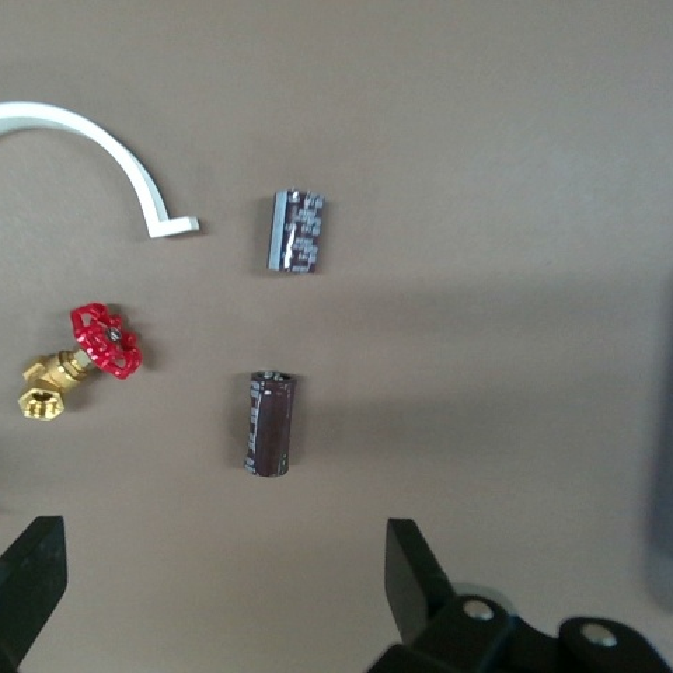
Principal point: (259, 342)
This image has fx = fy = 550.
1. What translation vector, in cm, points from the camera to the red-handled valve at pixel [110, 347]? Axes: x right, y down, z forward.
(-8.6, 0.3, 31.2)
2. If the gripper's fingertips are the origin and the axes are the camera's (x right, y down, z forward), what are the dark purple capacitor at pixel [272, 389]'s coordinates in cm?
(1.8, -3.4, 16.6)
